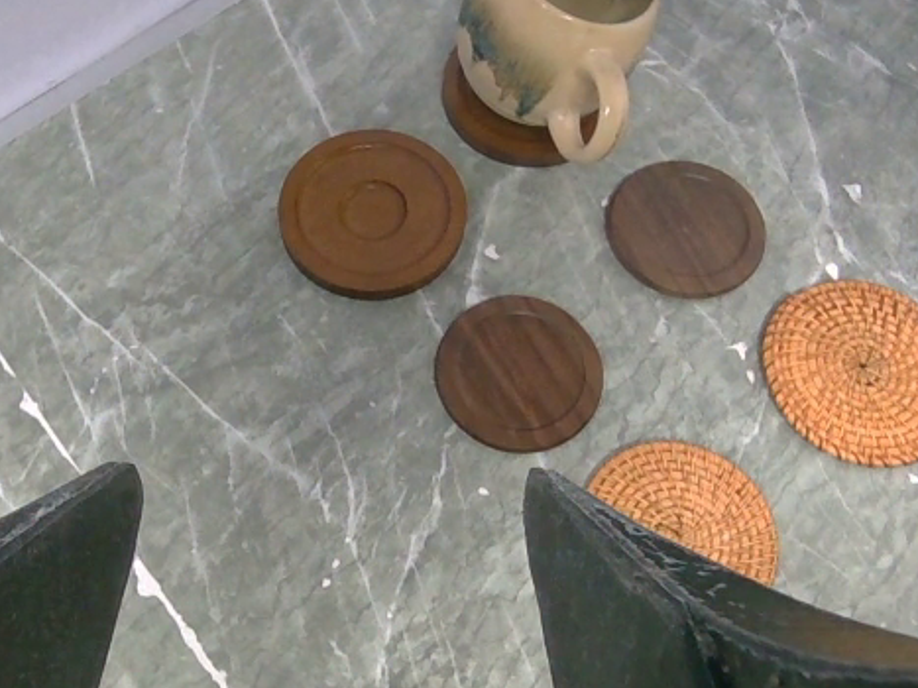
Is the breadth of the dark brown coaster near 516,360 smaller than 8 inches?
Yes
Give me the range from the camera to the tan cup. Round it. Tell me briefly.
Maybe 15 inches.
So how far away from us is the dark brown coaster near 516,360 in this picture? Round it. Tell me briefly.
16 inches from the camera.
